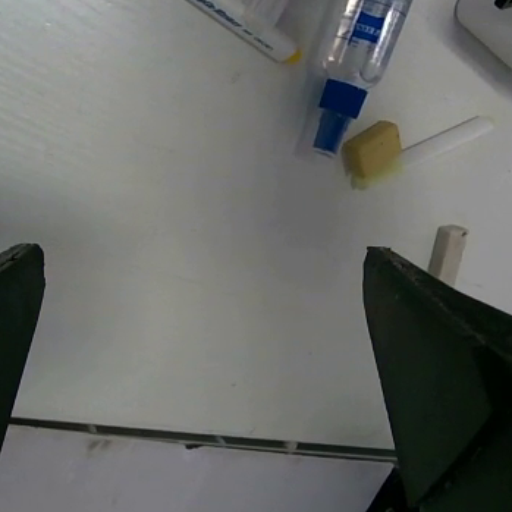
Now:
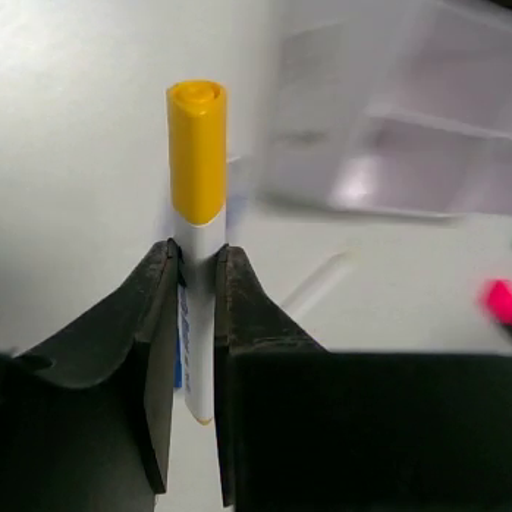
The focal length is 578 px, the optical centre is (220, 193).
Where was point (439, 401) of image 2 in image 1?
on the gripper
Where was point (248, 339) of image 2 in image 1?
on the gripper
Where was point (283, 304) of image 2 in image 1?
[431, 140]
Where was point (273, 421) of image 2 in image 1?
on the gripper
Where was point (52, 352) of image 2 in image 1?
on the gripper
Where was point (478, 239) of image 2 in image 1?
out of view
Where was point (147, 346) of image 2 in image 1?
on the gripper
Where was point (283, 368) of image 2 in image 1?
on the gripper
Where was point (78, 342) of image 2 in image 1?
on the gripper
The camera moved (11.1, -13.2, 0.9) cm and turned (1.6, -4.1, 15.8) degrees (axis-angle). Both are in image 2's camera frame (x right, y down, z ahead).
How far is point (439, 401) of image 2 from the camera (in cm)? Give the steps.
Match in image 1: it moves with the camera, so can't triangulate
Estimated depth ≈ 3.2 cm
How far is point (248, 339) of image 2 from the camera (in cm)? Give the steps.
Match in image 1: it moves with the camera, so can't triangulate
Estimated depth ≈ 8.5 cm
